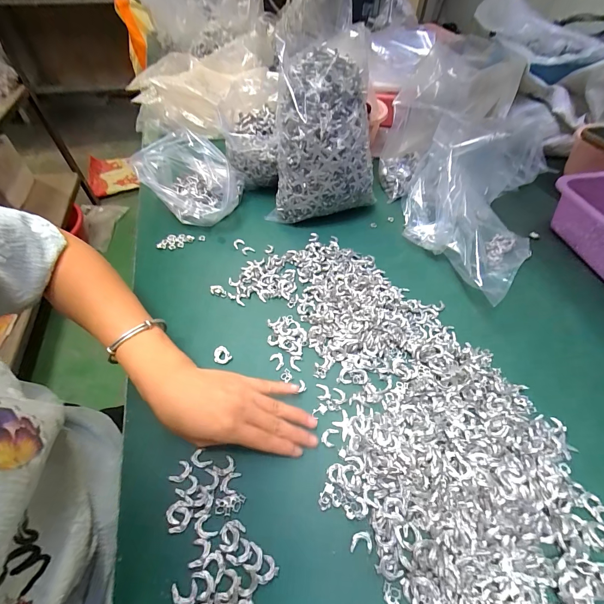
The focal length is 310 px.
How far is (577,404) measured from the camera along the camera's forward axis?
34.7 cm

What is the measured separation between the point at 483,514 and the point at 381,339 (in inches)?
7.26

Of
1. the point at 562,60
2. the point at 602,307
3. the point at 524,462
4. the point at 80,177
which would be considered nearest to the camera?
the point at 524,462

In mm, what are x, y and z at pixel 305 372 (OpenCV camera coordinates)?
(4, 81, 359)

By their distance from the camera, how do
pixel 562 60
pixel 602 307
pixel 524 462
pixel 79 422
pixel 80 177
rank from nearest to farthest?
pixel 524 462, pixel 79 422, pixel 602 307, pixel 562 60, pixel 80 177

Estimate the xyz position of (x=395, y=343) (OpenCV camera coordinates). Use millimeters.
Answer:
(113, 50, 375)

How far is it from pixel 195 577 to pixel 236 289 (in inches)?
11.78

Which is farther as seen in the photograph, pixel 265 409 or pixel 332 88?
pixel 332 88

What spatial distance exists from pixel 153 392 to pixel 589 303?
1.881ft

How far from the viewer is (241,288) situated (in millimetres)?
431

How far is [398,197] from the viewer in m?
0.571

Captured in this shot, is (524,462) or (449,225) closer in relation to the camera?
(524,462)

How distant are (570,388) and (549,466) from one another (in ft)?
0.388

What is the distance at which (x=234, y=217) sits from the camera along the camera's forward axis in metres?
0.545

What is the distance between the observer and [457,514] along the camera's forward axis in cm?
26.4

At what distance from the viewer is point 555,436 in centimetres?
31.6

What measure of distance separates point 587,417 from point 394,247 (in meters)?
0.313

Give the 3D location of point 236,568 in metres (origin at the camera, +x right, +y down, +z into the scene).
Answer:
(-0.052, 0.211, 0.246)

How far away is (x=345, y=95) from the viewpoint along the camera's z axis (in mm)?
394

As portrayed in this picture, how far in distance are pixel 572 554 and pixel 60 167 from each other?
2620mm

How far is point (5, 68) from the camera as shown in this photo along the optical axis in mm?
1144

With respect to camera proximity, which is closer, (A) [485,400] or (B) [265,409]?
(B) [265,409]

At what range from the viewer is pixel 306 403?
0.334 meters
